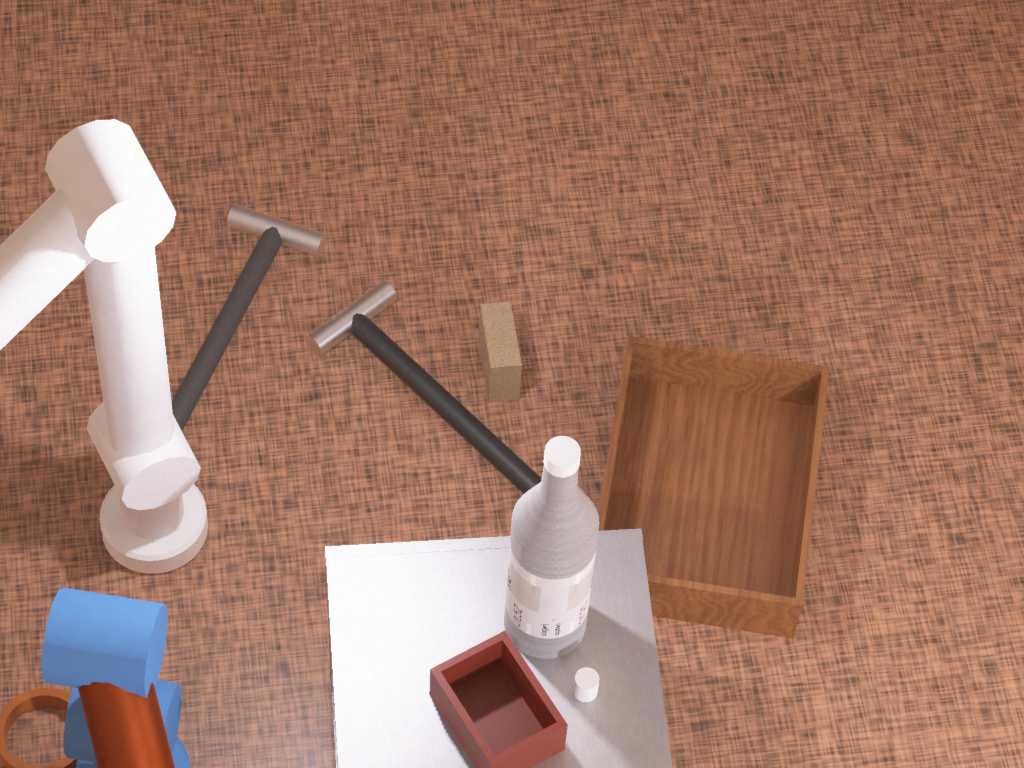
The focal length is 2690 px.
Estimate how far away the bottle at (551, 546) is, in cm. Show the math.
Real size: about 7.4 cm
Edge pixels: (510, 543), (595, 550)
Size in the image = sqrt((595 - 510)^2 + (550 - 543)^2) = 85 px
Distance = focal length * real size / size in the image = 2690 * 7.4 / 85 = 234.2 cm
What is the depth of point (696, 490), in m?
2.858
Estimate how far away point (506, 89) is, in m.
3.151
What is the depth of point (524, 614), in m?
2.407
